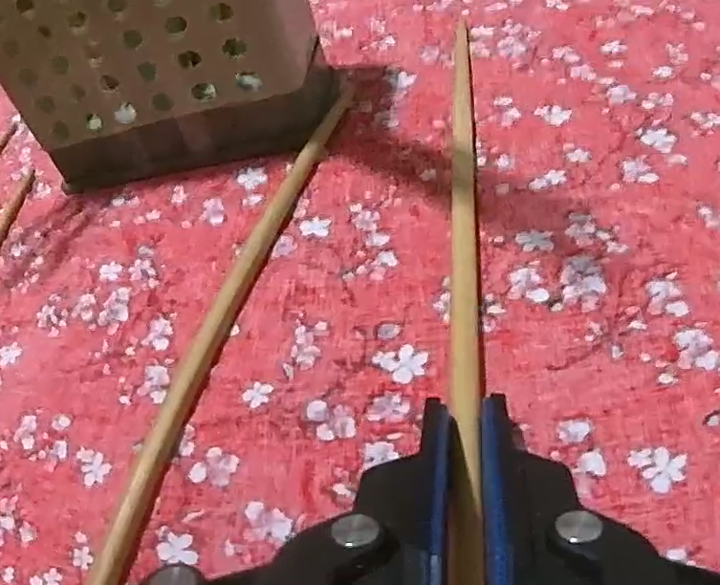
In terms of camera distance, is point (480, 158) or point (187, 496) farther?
point (480, 158)

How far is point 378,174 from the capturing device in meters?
0.20

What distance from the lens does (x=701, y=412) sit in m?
0.12

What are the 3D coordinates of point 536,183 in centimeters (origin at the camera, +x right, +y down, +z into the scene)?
(5.5, -3.5, 17.7)

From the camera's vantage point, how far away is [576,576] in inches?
2.81

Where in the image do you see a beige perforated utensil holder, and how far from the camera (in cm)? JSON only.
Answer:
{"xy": [133, 32], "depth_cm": 18.2}

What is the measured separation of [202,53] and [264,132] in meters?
0.04

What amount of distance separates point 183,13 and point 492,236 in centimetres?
12.6

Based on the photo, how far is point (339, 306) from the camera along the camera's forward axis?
0.537 feet

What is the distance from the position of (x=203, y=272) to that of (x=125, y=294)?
3.0 cm

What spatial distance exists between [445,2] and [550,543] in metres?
0.27

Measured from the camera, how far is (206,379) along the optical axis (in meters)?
0.16

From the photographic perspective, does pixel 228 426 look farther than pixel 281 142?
No

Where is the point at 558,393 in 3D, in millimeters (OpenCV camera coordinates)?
(46, 24, 131)

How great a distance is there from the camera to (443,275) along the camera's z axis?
0.16m

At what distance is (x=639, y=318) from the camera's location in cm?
13.7

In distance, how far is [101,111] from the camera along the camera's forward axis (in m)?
0.21

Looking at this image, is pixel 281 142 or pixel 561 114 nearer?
pixel 561 114
